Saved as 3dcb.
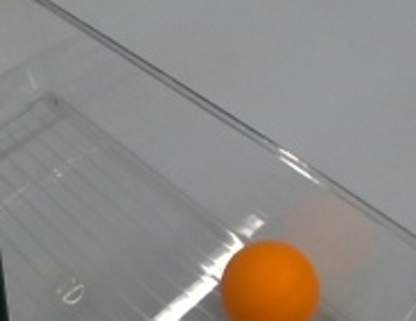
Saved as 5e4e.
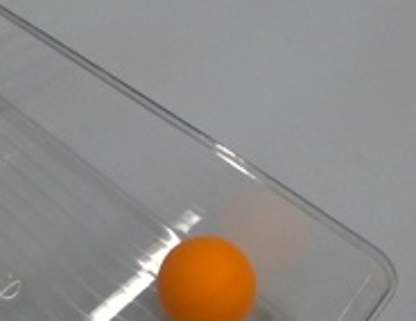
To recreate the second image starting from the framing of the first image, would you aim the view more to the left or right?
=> right
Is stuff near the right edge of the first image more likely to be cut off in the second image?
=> no
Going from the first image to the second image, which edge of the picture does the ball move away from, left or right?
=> right
